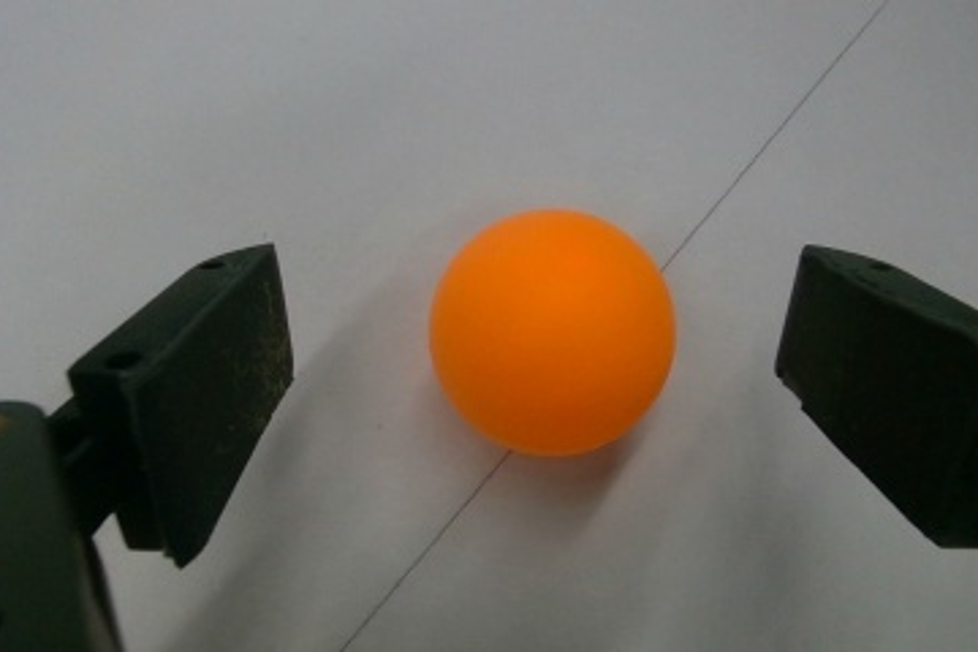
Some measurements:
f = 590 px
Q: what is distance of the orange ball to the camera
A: about 8.1 cm
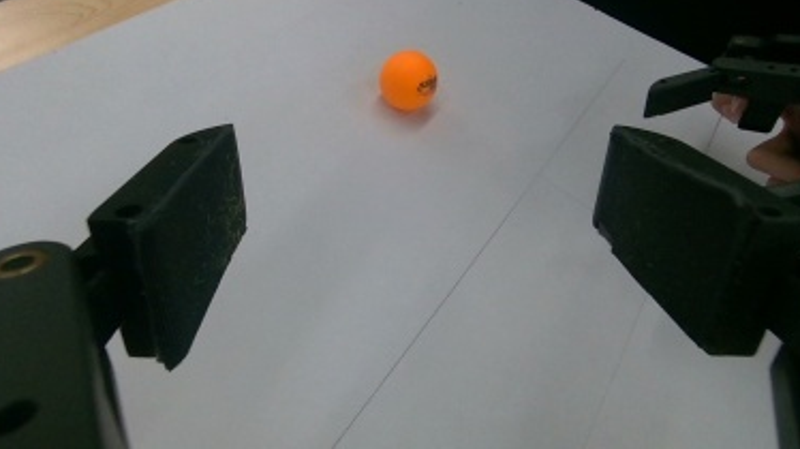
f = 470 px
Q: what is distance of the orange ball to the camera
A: about 30.2 cm
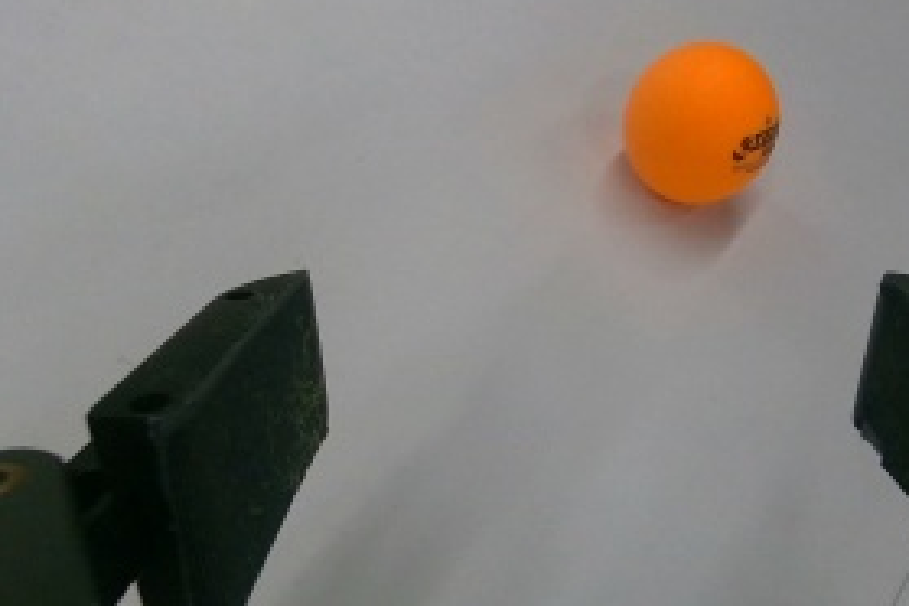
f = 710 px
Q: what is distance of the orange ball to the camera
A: about 16.7 cm
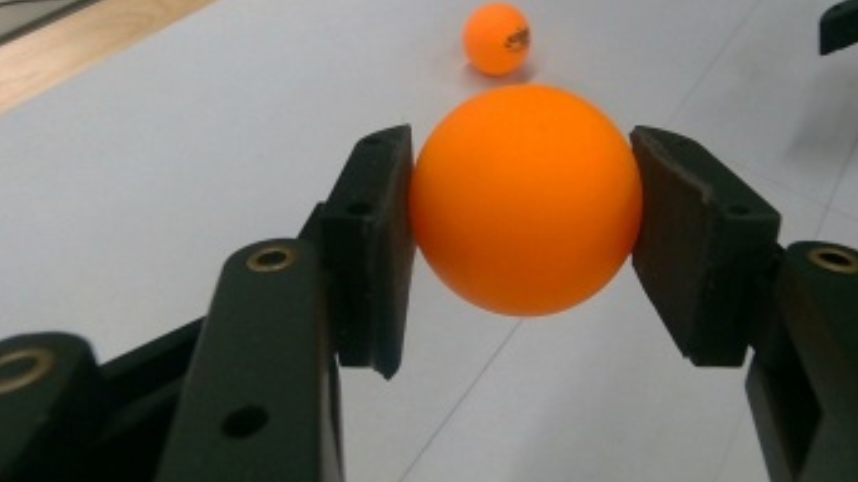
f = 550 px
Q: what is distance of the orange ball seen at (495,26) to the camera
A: about 30.3 cm
